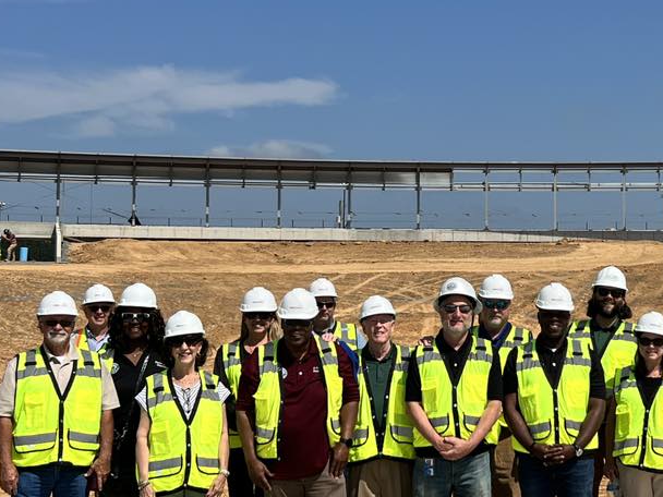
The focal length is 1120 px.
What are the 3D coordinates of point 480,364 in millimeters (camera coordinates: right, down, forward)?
(919, 719, 6894)

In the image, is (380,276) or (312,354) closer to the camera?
(312,354)

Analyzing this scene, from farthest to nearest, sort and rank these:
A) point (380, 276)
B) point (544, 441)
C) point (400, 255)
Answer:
point (400, 255) → point (380, 276) → point (544, 441)

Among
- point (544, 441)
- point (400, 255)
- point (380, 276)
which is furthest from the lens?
point (400, 255)

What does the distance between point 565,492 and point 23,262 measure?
1632 inches

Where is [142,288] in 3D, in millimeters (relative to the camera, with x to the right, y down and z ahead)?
(-1203, 255, 7493)

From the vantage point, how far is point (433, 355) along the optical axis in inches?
273

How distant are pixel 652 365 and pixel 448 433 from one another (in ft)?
4.54

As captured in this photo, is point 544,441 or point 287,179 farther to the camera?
point 287,179

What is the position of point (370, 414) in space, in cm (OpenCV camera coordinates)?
(25, 104, 710)

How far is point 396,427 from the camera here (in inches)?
278

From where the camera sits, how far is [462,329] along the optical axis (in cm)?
696

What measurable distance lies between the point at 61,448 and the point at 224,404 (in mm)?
972

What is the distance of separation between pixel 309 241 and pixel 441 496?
43.8 metres

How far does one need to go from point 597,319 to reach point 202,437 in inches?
110

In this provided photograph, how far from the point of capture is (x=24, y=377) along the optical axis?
7.01 meters

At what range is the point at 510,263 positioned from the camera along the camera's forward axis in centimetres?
4337

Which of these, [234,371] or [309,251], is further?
[309,251]

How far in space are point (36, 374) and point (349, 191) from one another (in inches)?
1829

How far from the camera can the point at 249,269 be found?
41.9 metres

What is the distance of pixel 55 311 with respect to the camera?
705cm

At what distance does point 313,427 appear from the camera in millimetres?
6919

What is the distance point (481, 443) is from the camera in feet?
22.6
